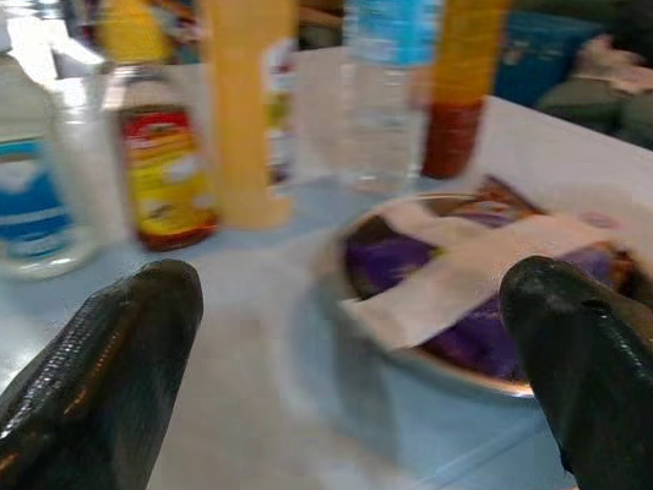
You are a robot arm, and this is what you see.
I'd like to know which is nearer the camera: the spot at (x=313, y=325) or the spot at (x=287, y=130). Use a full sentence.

In this photo, of the spot at (x=313, y=325) and the spot at (x=287, y=130), the one closer to the camera is the spot at (x=313, y=325).

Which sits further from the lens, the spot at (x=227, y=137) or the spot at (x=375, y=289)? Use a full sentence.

Of the pair the spot at (x=375, y=289) and the spot at (x=227, y=137), the one farther out is the spot at (x=227, y=137).

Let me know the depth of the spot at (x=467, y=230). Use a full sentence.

The estimated depth of the spot at (x=467, y=230) from the camera is 27.7 cm.

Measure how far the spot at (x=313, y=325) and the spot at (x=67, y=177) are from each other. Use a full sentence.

distance from the spot at (x=313, y=325) to the spot at (x=67, y=177) is roughly 16.1 cm

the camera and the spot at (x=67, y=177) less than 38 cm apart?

Yep

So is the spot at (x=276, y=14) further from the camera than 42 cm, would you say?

Nope

